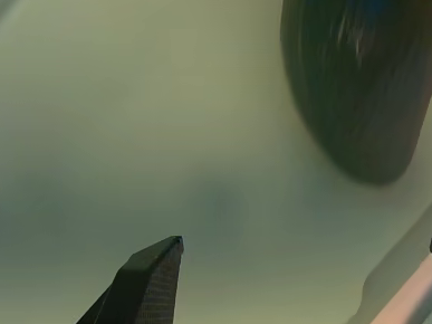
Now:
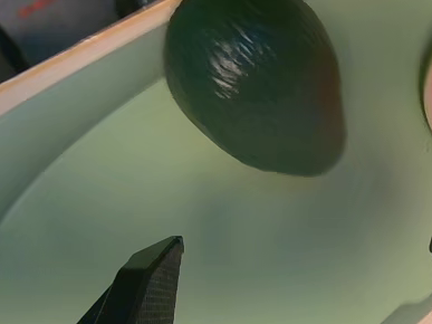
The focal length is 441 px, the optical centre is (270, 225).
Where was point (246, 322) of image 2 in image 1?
[253, 238]
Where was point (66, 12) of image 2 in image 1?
out of view
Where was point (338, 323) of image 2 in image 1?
[366, 225]
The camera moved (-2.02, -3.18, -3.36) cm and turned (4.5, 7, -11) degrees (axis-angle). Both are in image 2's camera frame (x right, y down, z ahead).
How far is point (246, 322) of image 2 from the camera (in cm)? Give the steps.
Match in image 1: (253, 238)
Lens distortion: small
Corrected for the turn = (253, 238) rotated by (-4.5, -7, 11) degrees = (193, 264)
Parallax in y = 264 - 322 = -58 px
Pixels from centre = 264 - 225 = 39 px
Depth = (focal length * move down - pixels from centre * move ahead) / parallax = (441 * (-3.18) - 39 * (-3.36)) / (-58) = (-1402.38 - (-131.04)) / (-58) = -1271.34 / (-58) = 21.9 cm
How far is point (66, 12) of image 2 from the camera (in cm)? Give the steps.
Match in image 1: out of view, so can't triangulate
Estimated depth: about 77.3 cm
